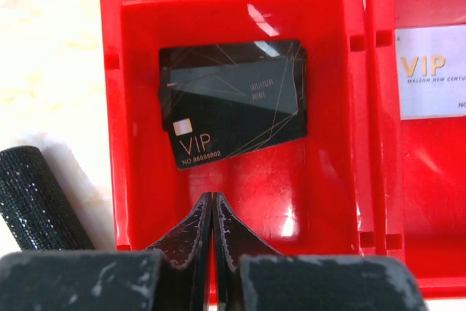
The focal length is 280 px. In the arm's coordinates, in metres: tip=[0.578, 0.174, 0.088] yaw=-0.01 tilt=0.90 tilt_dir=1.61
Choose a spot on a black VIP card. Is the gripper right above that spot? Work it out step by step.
Black VIP card: pixel (232, 92)
Where the gripper would land: (218, 188)
Error right in the picture ≈ 0.009 m
Error up in the picture ≈ 0.062 m
Picture right, in the arm's axes = (cos(yaw), sin(yaw)) = (cos(-0.01), sin(-0.01)) = (1.000, -0.010)
Picture up, in the arm's axes = (-sin(yaw), cos(yaw)) = (0.010, 1.000)
Move = error right × picture right + error up × picture up = 0.009 × (1.000, -0.010) + 0.062 × (0.010, 1.000) = (0.010, 0.062) m
Goal = tip + move = (0.578, 0.174) + (0.010, 0.062) = (0.588, 0.236) m
Length of the move = √(0.010² + 0.062²) = 0.063 m
Lined up (within 0.02 m)? 0.063 ≥ 0.02, so no
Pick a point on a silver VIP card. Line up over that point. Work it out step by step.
Silver VIP card: pixel (446, 53)
Where the gripper would land: (218, 188)
Error right in the picture ≈ 0.139 m
Error up in the picture ≈ 0.085 m
Picture right, in the arm's axes = (cos(yaw), sin(yaw)) = (cos(-0.01), sin(-0.01)) = (1.000, -0.010)
Picture up, in the arm's axes = (-sin(yaw), cos(yaw)) = (0.010, 1.000)
Move = error right × picture right + error up × picture up = 0.139 × (1.000, -0.010) + 0.085 × (0.010, 1.000) = (0.140, 0.084) m
Goal = tip + move = (0.578, 0.174) + (0.140, 0.084) = (0.718, 0.258) m
Length of the move = √(0.140² + 0.084²) = 0.163 m
Lined up to begin with (within 0.02 m)? 0.163 ≥ 0.02, so no
